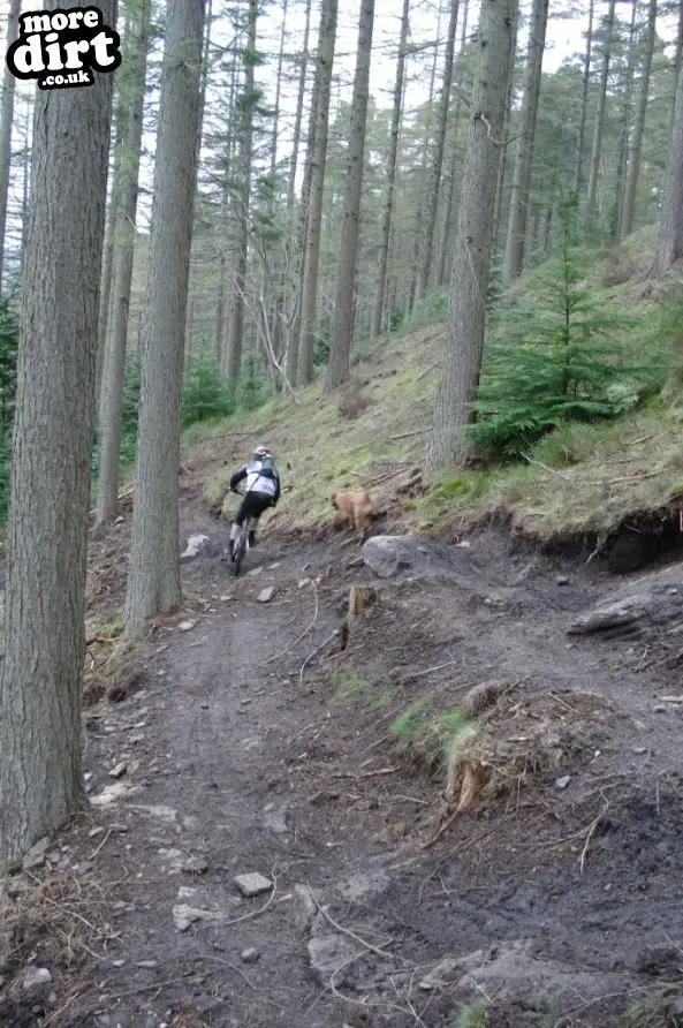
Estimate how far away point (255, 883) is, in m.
4.55
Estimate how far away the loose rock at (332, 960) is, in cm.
385.0
